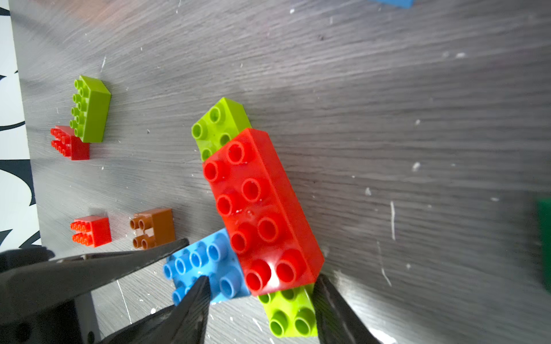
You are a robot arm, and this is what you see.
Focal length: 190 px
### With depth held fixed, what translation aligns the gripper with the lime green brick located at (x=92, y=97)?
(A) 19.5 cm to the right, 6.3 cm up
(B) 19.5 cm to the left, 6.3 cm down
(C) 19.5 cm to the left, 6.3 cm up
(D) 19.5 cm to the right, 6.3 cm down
(C)

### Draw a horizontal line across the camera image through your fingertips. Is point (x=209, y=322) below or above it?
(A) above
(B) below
(B)

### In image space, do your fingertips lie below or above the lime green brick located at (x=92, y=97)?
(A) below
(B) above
(A)

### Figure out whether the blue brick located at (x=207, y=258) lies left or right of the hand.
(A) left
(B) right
(A)

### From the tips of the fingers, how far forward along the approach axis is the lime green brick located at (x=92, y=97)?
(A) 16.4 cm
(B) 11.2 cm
(A)

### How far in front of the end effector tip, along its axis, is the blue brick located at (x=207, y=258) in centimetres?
1.0 cm

